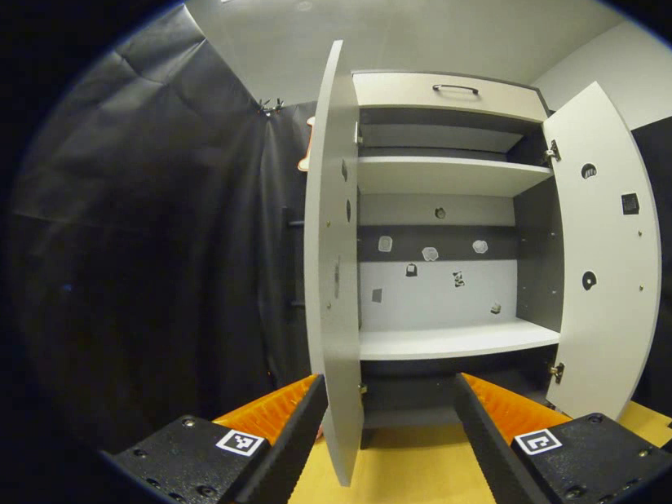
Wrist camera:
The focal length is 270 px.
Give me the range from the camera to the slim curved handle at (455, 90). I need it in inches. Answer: 18.3
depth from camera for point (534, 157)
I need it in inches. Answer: 19.3
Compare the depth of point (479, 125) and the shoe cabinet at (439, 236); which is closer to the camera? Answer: point (479, 125)
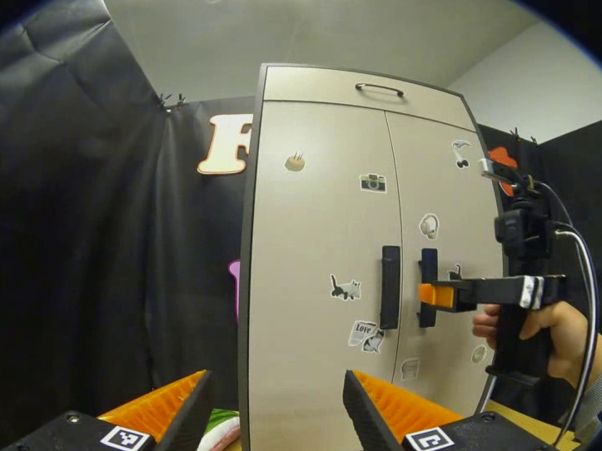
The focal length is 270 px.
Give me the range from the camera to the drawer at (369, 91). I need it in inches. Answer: 20.3
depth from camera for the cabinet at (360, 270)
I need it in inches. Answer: 16.2
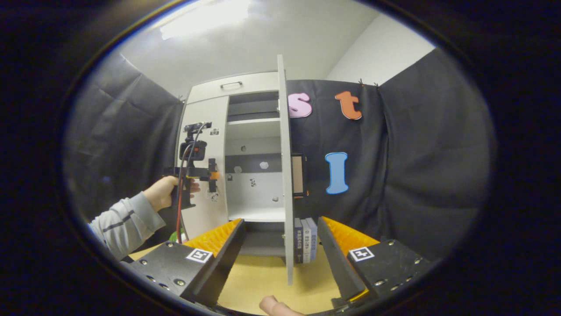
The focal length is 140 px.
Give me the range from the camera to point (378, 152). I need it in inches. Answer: 27.8
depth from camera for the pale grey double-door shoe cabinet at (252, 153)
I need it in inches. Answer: 28.9
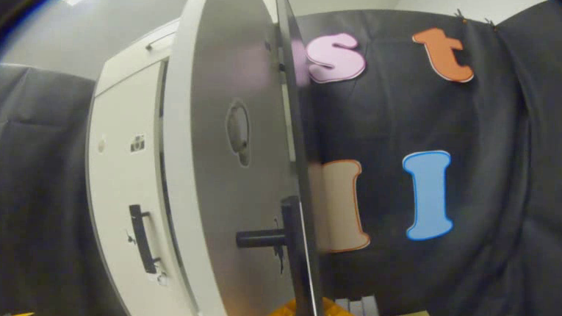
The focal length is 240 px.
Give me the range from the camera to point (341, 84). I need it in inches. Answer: 17.9
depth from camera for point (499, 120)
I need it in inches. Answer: 15.2
